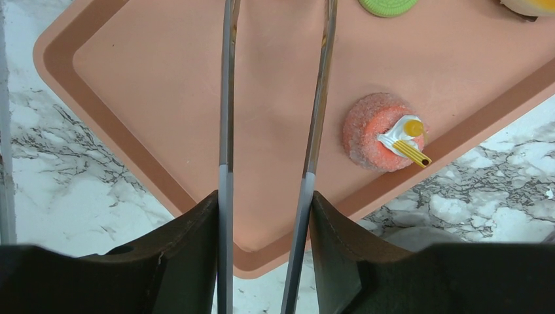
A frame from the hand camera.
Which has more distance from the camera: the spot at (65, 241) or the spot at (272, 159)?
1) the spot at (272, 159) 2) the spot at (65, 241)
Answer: 2
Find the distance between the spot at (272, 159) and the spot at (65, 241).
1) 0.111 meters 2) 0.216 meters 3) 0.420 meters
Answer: 2
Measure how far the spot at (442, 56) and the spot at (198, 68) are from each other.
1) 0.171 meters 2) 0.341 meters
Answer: 1
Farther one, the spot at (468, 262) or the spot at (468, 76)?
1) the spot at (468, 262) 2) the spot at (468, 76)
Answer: 2
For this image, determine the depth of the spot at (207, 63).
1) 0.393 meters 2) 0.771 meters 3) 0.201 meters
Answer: 3
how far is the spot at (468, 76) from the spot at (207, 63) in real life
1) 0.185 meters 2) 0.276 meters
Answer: 1
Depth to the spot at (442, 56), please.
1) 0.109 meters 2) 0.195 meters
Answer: 2
